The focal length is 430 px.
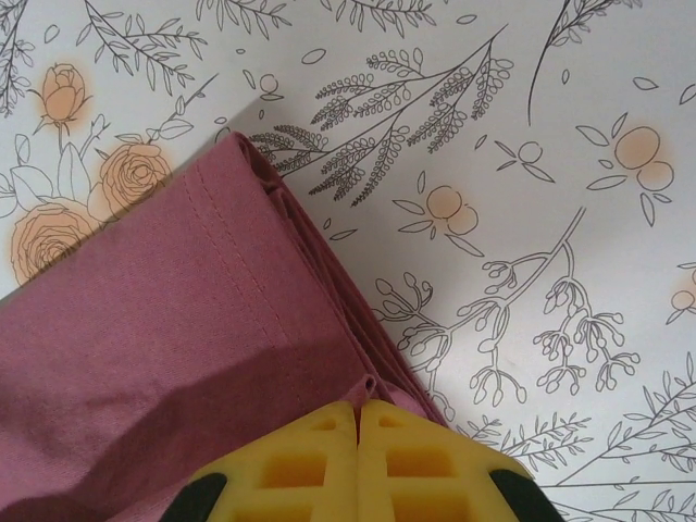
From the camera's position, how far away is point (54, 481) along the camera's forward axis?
0.155 metres

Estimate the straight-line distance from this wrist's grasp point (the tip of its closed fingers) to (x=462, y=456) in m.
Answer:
0.031

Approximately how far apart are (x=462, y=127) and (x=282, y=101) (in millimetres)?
57

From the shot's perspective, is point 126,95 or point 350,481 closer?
point 350,481

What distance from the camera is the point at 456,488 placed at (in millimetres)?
59

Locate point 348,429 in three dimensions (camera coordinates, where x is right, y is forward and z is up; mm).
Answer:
(0, 77, -31)

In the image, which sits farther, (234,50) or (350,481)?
(234,50)

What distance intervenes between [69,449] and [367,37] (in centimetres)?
17.6

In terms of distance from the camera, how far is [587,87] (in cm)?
12.3

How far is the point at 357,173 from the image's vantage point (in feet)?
0.441

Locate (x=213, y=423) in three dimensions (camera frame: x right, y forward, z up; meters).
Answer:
(-0.045, 0.139, -0.053)

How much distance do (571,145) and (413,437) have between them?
10.0cm

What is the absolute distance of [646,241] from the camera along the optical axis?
12.5cm

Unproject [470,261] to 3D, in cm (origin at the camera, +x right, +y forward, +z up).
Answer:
(3.7, 13.3, 0.0)

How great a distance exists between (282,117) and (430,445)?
0.348 feet

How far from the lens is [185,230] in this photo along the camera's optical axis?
130 millimetres

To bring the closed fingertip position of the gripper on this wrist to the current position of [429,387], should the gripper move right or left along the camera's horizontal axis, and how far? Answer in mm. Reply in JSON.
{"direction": "right", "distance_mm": 24}

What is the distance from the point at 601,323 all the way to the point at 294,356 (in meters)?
0.095

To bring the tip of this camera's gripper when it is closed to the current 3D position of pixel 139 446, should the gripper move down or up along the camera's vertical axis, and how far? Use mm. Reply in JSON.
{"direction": "down", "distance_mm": 29}

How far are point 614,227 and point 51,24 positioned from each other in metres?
0.194

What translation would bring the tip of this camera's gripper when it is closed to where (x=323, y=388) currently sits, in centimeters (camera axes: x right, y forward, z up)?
(-1.0, 3.5, -0.3)

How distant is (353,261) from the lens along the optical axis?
0.137m

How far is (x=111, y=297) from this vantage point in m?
0.139

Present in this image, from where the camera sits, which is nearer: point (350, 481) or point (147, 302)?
point (350, 481)

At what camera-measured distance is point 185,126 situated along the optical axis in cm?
14.0
